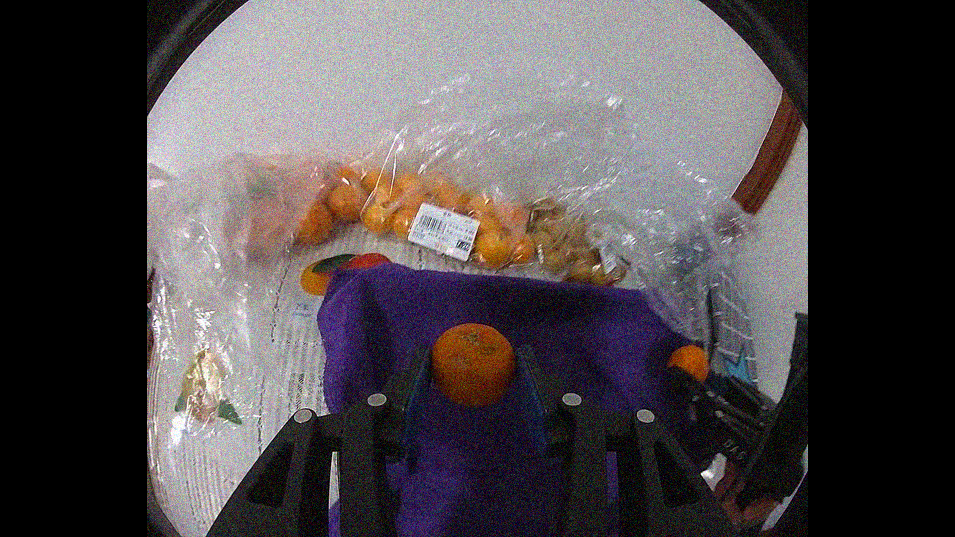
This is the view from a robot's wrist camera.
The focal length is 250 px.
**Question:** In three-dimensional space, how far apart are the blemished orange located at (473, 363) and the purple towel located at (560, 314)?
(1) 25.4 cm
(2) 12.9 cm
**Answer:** (2)

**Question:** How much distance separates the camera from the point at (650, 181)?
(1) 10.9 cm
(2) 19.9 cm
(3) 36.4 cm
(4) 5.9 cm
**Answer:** (2)

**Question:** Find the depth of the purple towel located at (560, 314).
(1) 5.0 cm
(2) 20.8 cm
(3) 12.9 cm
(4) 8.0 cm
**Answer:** (2)

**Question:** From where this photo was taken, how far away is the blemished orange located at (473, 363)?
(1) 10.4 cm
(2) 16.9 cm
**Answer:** (1)

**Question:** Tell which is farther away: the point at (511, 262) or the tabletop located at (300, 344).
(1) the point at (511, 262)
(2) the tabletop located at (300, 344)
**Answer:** (1)

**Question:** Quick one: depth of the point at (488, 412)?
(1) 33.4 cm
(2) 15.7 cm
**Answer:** (2)

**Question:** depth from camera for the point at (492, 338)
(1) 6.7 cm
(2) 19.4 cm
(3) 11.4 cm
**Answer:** (3)

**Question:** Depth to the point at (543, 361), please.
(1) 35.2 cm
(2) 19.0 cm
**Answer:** (2)

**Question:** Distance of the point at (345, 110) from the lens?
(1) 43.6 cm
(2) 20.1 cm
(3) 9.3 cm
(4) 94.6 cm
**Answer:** (2)

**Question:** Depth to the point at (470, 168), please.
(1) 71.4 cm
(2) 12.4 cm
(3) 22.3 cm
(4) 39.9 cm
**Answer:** (3)

